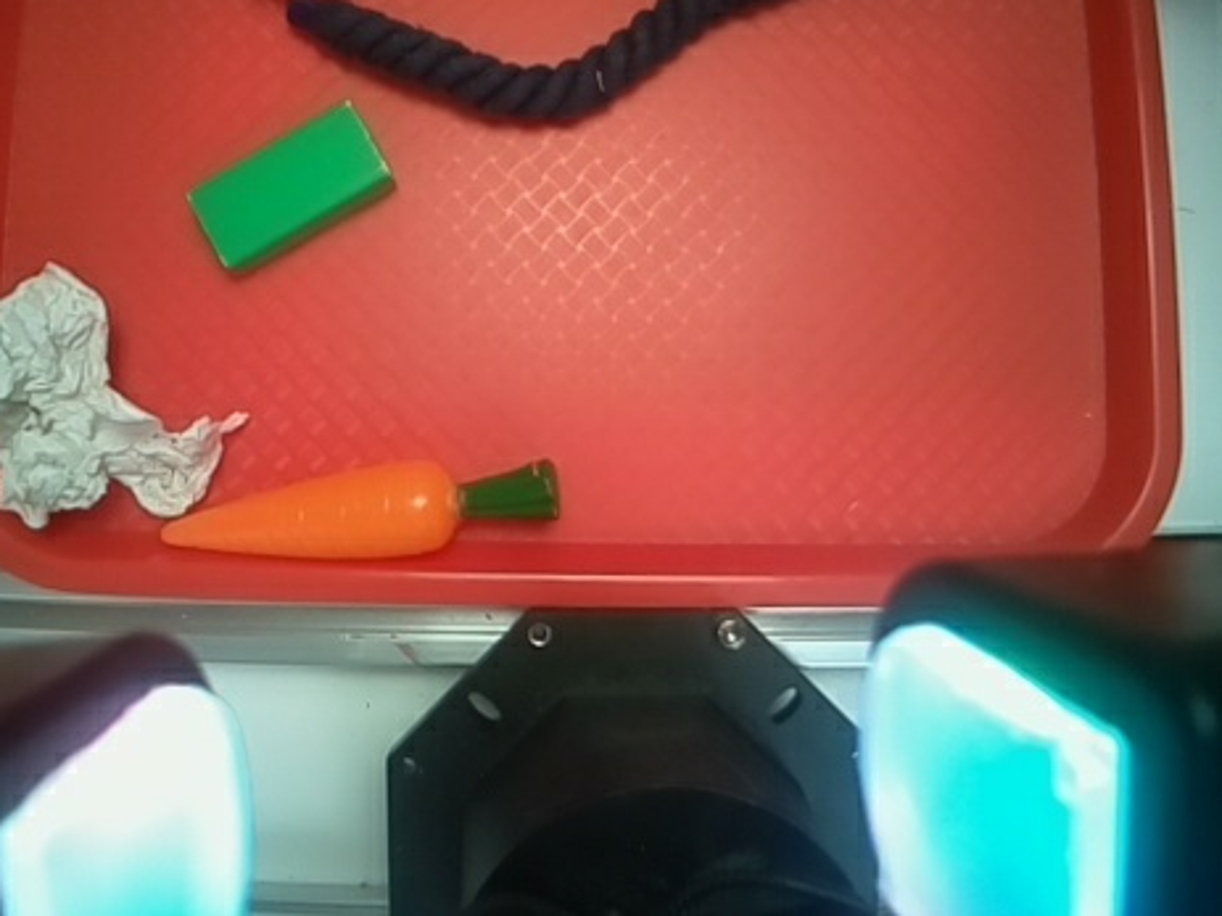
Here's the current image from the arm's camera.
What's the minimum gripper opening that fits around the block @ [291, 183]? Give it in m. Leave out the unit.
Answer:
0.032
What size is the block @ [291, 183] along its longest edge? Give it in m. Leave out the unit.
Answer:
0.062
